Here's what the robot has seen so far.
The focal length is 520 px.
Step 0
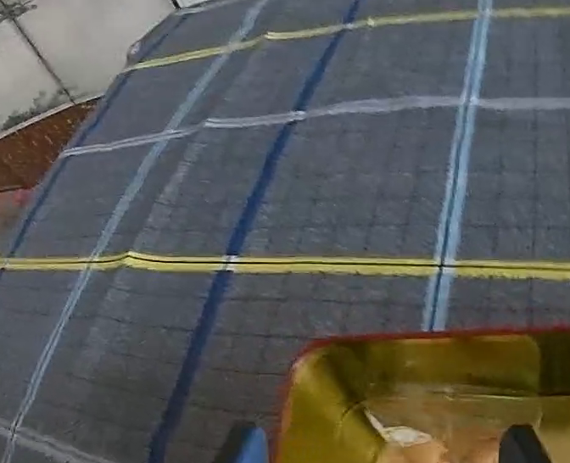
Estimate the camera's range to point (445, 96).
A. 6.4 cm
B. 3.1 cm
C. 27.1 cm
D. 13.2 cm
C
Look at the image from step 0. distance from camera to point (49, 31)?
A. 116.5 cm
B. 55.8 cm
A
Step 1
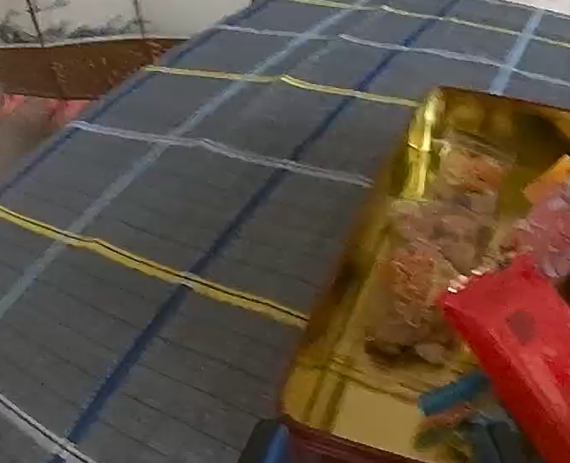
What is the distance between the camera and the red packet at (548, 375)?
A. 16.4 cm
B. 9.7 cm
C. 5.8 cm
A
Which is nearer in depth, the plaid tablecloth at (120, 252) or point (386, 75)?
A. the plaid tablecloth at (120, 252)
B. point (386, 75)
A
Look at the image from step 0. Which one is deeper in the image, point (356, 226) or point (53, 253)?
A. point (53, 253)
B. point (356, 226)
A
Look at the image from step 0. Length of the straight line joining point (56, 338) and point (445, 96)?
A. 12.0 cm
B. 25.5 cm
B
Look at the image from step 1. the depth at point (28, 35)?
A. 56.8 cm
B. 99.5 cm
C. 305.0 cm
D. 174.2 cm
D
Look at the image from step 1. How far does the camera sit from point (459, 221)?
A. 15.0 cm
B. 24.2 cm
B
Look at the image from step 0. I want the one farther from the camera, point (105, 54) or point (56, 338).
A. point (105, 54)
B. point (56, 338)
A
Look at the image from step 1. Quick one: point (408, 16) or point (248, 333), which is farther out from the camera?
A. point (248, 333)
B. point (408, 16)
B
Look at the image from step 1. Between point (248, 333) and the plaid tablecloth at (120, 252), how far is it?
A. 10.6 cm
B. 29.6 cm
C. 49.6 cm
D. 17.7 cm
A
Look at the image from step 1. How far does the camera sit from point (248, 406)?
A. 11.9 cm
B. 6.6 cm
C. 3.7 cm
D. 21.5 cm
D
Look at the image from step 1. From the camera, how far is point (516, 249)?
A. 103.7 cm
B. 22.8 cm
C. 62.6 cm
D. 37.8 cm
B
